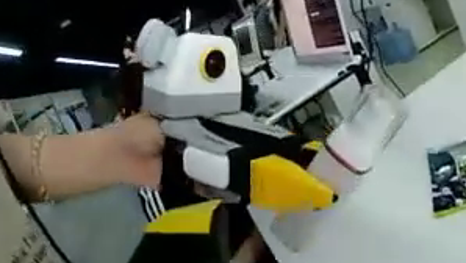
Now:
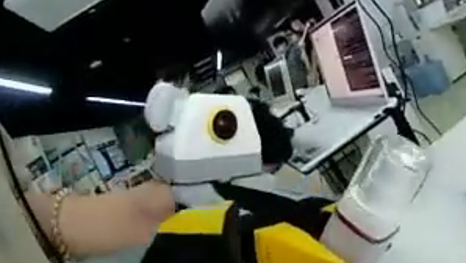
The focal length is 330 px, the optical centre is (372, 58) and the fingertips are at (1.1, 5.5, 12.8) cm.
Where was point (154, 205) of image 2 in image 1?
[139, 140]
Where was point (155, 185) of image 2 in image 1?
[142, 120]
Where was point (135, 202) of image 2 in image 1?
[118, 139]
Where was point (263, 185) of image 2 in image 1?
[245, 123]
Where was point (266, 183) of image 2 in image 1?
[247, 122]
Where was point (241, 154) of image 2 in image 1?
[227, 92]
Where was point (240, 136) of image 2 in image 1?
[227, 76]
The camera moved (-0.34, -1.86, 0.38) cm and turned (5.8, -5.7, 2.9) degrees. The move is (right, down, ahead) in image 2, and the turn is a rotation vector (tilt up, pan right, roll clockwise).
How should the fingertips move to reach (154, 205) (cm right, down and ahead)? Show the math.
Match in image 1: (139, 140)
Lens distortion: too large to triangulate
Depth ≈ 19.4 cm
Right of the camera ≈ -16.8 cm
Down from the camera ≈ 11.3 cm
From the fingertips = (right, down, depth) - fingertips = (-16.8, 11.3, 19.4) - (1.1, 5.5, 12.8) = (-17.9, 5.8, 6.6) cm
If I closed now, would that point be between the fingertips? no
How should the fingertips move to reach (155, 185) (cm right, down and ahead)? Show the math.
Match in image 1: (142, 120)
Lens distortion: too large to triangulate
Depth ≈ 19.8 cm
Right of the camera ≈ -16.6 cm
Down from the camera ≈ 9.7 cm
From the fingertips = (right, down, depth) - fingertips = (-16.6, 9.7, 19.8) - (1.1, 5.5, 12.8) = (-17.7, 4.2, 7.0) cm
If I closed now, would that point be between the fingertips? no
